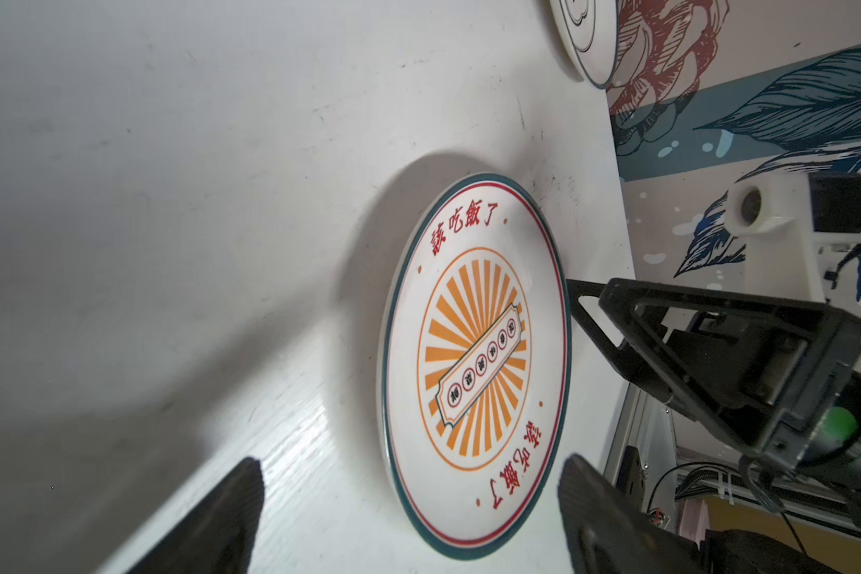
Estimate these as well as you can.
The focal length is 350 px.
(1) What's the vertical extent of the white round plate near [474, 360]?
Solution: It's 1.7 cm tall.
